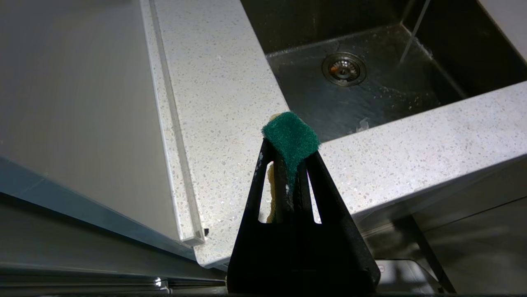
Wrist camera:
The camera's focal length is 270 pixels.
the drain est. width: 118 millimetres
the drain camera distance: 723 millimetres
